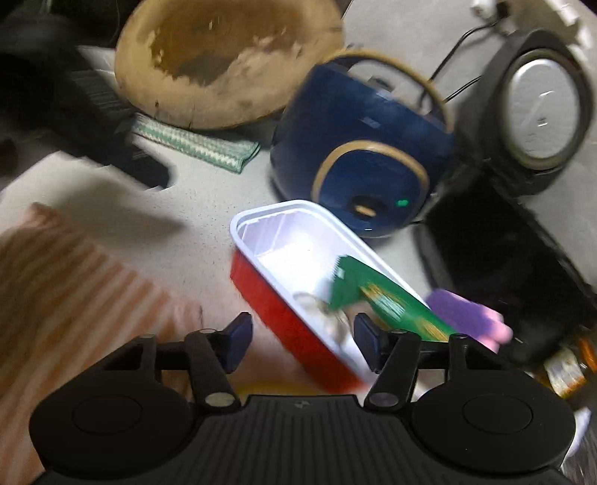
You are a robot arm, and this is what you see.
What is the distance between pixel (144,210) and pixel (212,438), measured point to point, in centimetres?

26.6 cm

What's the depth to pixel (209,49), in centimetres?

32.5 cm

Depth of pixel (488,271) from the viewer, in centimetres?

26.6 cm

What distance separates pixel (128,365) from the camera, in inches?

2.8 in

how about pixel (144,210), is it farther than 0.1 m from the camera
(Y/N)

Y

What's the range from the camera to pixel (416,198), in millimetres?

274 mm

